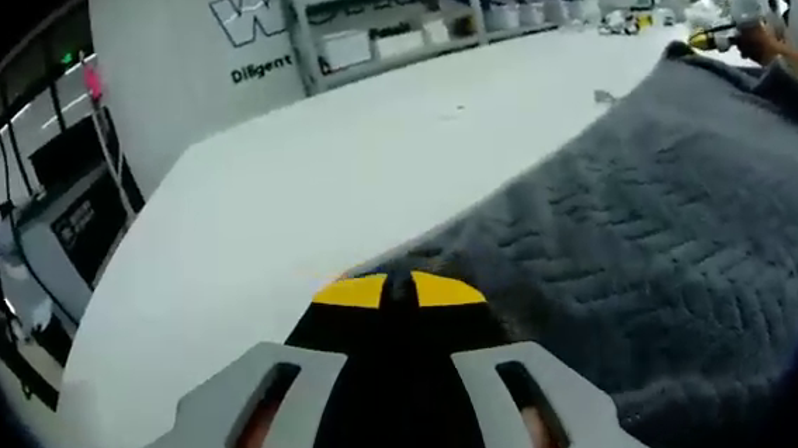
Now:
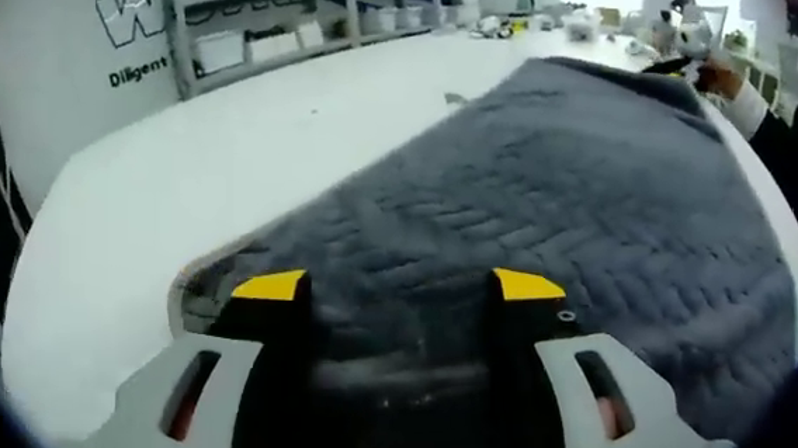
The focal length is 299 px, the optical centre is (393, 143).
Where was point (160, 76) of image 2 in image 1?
[285, 73]
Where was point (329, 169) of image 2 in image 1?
[481, 169]
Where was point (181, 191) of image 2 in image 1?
[316, 185]
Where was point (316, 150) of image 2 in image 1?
[465, 149]
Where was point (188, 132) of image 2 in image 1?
[321, 126]
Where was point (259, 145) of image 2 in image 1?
[401, 141]
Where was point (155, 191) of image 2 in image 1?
[285, 183]
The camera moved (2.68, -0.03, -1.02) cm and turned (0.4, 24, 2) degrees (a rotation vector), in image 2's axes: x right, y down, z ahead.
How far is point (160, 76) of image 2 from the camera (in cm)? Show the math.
Same point in image 1: (285, 73)
Lens distortion: too large to triangulate
Estimated depth: about 179.2 cm
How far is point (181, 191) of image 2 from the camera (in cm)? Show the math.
Same point in image 1: (316, 185)
Lens distortion: too large to triangulate
Estimated depth: about 24.6 cm
